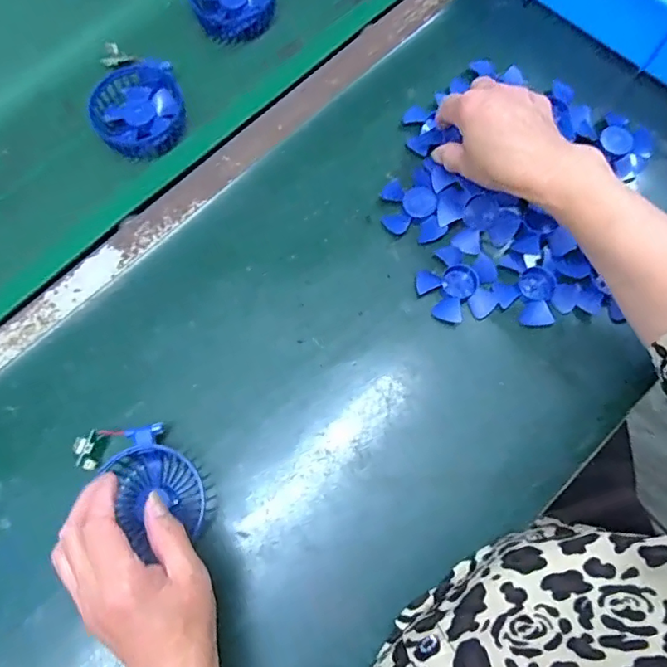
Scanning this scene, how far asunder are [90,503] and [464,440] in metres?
0.287

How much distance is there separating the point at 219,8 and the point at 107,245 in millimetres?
277

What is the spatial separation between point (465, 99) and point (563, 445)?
28.9cm

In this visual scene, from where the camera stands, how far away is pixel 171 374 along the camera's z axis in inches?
17.27

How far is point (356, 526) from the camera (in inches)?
15.91

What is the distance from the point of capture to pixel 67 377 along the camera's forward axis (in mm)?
432

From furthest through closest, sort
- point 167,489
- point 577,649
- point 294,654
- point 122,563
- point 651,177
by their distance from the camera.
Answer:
point 651,177, point 167,489, point 294,654, point 122,563, point 577,649

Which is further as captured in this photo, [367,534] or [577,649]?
[367,534]

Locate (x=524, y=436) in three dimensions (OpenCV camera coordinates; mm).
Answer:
(159, 86, 433)

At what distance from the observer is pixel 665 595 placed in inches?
9.53

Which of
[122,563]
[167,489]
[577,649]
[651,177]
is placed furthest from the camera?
[651,177]

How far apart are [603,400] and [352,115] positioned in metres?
0.350

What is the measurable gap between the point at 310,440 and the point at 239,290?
150 mm

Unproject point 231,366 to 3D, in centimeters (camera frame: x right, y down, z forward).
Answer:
(-8.9, 2.9, 44.4)

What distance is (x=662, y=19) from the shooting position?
48.3 cm

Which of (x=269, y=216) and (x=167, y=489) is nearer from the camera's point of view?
(x=167, y=489)

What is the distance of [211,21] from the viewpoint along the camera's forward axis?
1.781 ft

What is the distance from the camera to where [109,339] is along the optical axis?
17.49 inches

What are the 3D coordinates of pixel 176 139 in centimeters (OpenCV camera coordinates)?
(-15.4, -18.8, 50.8)

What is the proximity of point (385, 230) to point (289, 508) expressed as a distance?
261 millimetres

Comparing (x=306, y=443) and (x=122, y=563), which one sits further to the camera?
(x=306, y=443)

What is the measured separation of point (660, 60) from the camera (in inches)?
20.20

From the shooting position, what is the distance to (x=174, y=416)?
0.426 meters
